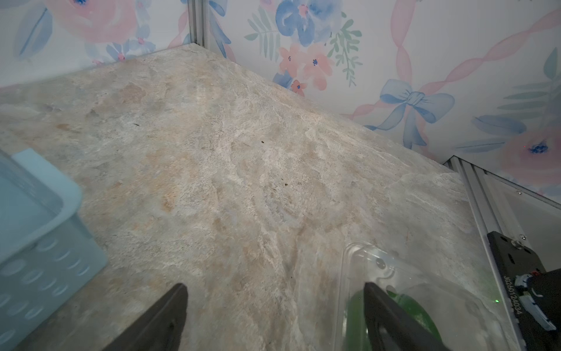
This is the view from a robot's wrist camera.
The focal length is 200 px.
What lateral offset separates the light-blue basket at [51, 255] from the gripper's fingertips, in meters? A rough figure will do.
0.14 meters to the left.

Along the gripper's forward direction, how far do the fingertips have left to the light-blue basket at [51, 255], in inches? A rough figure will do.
1 inch.

